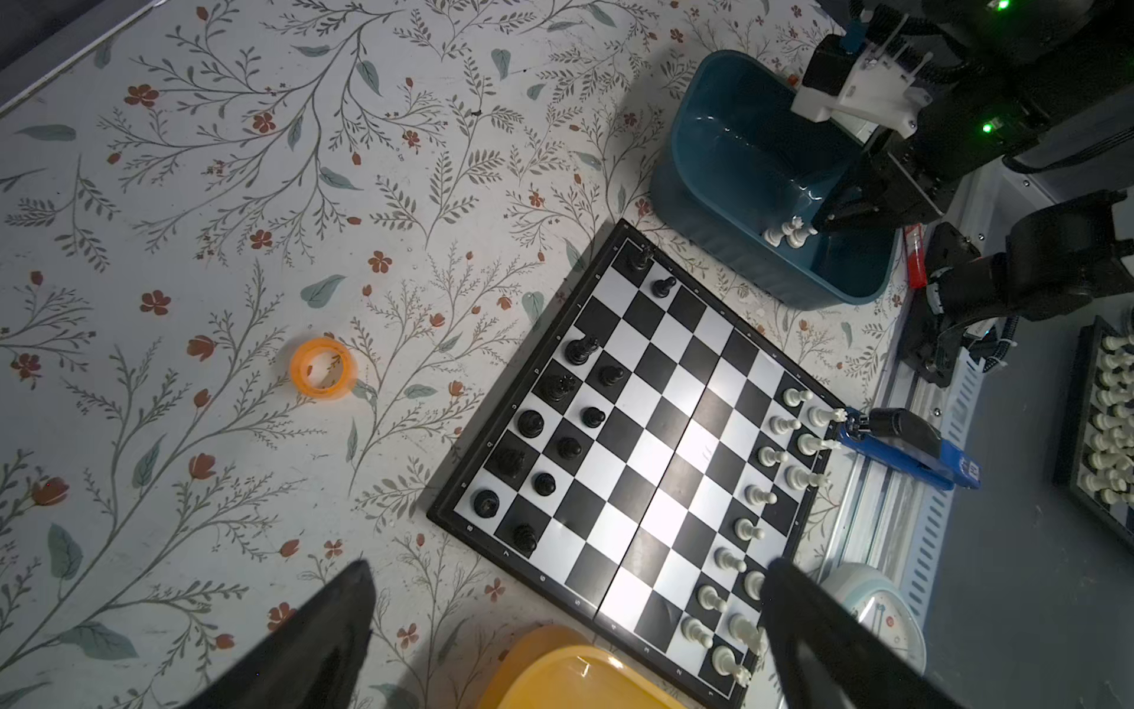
Question: Is the width of the black-and-silver checked chessboard at [639, 513] above 11 cm? Yes or no?
Answer: Yes

Question: Give the depth of the floral printed tabletop covering at [285, 171] relative to the camera. Report lengths in centimetres.
Answer: 30.5 cm

Question: Report the depth value at the deep teal plastic tray at [750, 166]. Report lengths in centimetres.
Answer: 43.3 cm

